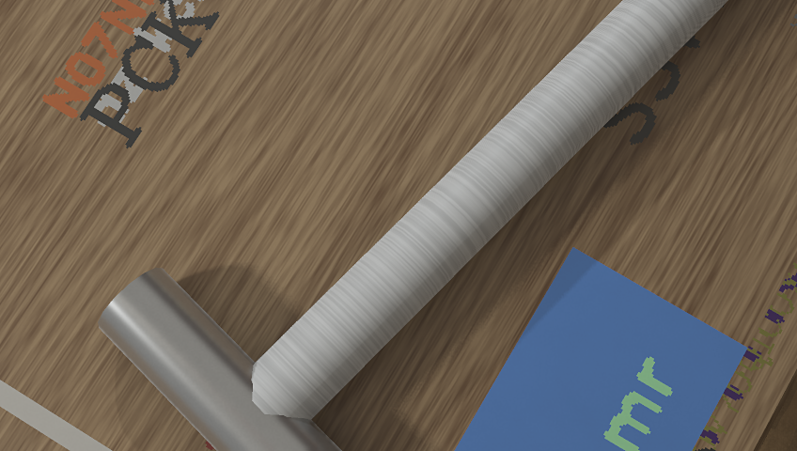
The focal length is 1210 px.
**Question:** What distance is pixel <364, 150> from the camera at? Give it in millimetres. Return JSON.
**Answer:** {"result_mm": 404}

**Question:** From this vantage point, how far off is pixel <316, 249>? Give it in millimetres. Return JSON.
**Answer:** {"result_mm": 396}

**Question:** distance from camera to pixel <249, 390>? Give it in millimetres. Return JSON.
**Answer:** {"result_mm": 362}

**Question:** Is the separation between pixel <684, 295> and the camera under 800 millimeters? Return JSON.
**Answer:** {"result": true}

